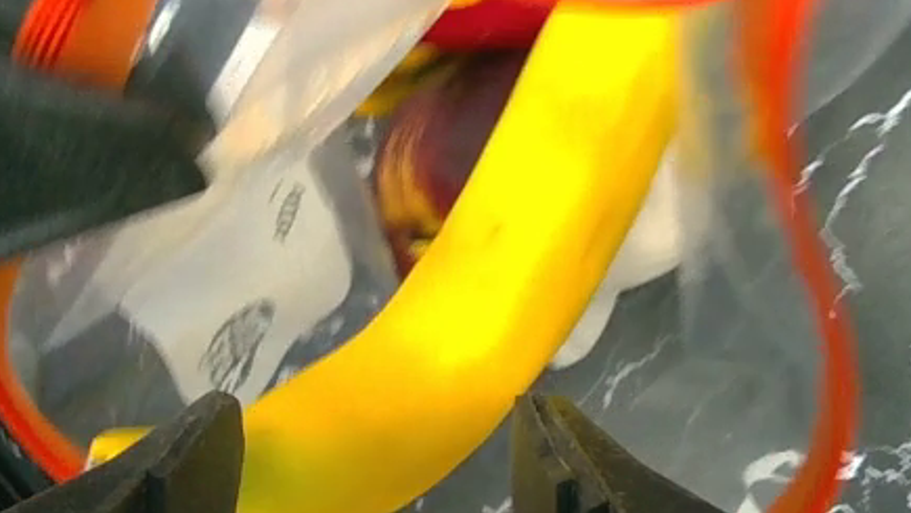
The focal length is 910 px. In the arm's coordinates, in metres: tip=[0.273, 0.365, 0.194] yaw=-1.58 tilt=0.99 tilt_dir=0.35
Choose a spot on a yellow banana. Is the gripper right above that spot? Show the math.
Yellow banana: at (365, 430)
Going straight down, the gripper lands at: (428, 399)
Offset right in the image ≈ -0.010 m
Offset up in the image ≈ -0.005 m
Image right, in the arm's axes = (cos(yaw), sin(yaw)) = (cos(-1.58), sin(-1.58)) = (-0.009, -1.000)
Image up, in the arm's axes = (-sin(yaw), cos(yaw)) = (1.000, -0.009)
Move = offset right × image right + offset up × image up = -0.010 × (-0.009, -1.000) + (-0.005) × (1.000, -0.009) = (-0.005, 0.010) m
Target = tip + move = (0.273, 0.365) + (-0.005, 0.010) = (0.268, 0.375) m
Distance to move = √((-0.005)² + 0.010²) = 0.011 m
Lined up (within 0.02 m)? 0.011 < 0.02, so yes
